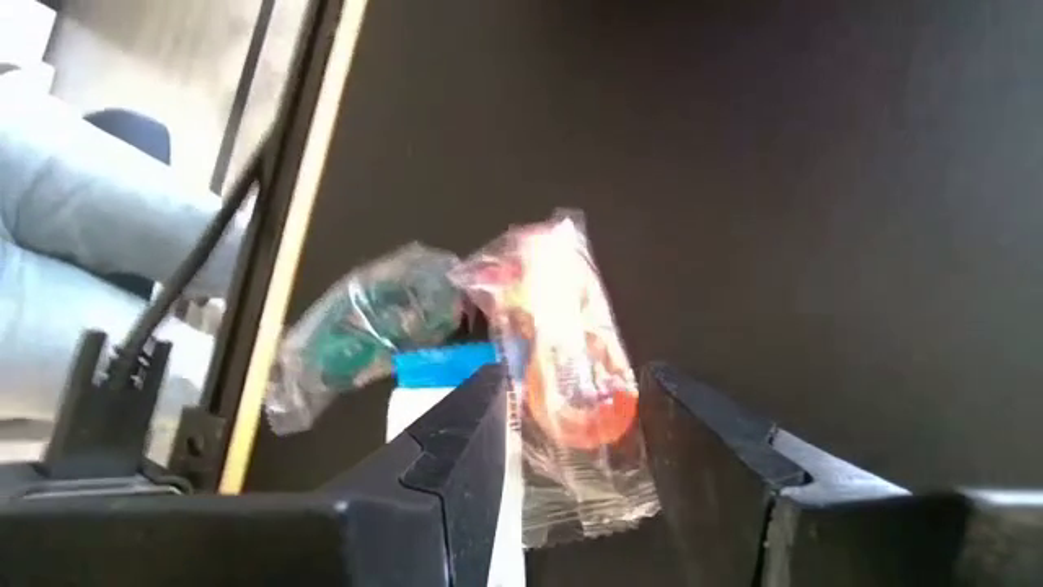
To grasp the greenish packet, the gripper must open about 2.8 cm.
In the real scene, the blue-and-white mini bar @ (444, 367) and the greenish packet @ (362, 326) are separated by 2.7 cm, point to point.
